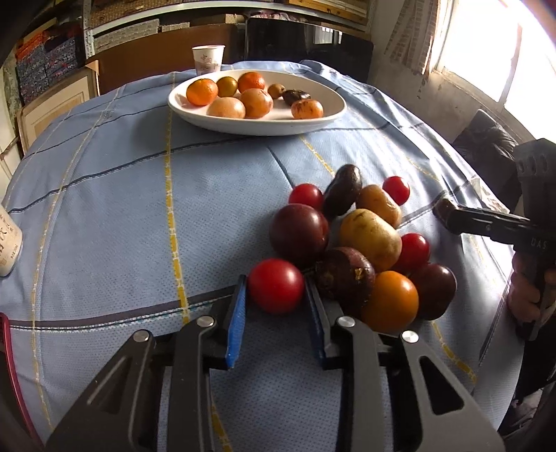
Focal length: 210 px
Comparing the spot at (371, 290) and the spot at (148, 110), the smaller distance from the camera belongs to the spot at (371, 290).
The spot at (131, 247) sits 136 millimetres from the camera.
Out of the spot at (369, 81) and the spot at (198, 187), closest to the camera is the spot at (198, 187).
